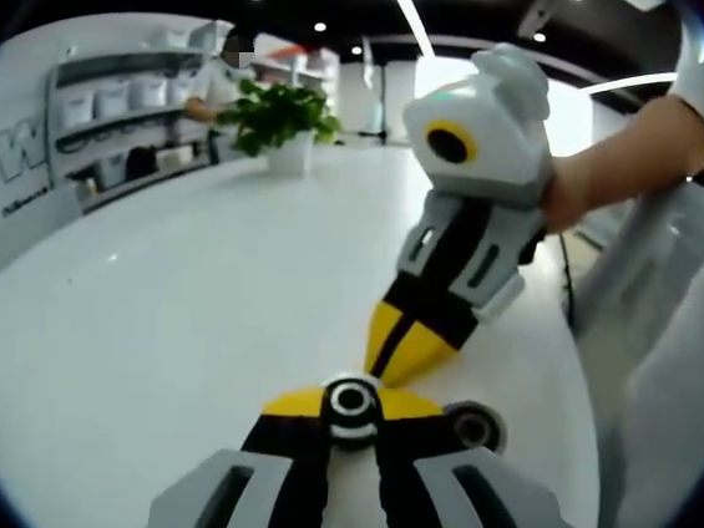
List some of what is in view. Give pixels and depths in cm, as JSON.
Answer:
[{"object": "wheel", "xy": [350, 402], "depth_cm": 12.0}]

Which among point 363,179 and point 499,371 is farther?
point 363,179

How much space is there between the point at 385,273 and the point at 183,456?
22.9 cm

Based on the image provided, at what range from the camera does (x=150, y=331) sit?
17.1 cm

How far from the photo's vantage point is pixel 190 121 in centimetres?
214.1

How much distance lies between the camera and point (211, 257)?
0.29 metres

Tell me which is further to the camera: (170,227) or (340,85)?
(340,85)

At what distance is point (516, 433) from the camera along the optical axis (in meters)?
0.11

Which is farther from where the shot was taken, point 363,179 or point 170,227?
point 363,179

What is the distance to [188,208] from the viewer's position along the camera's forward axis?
1.567ft

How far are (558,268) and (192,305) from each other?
1.399 feet

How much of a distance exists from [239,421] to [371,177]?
0.66 m

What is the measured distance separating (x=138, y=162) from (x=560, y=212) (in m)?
2.35

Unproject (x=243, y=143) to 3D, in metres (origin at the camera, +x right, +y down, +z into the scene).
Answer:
(-0.303, -0.339, 0.647)

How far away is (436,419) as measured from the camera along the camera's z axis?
76mm

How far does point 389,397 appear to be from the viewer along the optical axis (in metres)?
0.10

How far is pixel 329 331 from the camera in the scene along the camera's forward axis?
188mm

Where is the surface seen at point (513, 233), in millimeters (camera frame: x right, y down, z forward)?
(82, -16, 116)
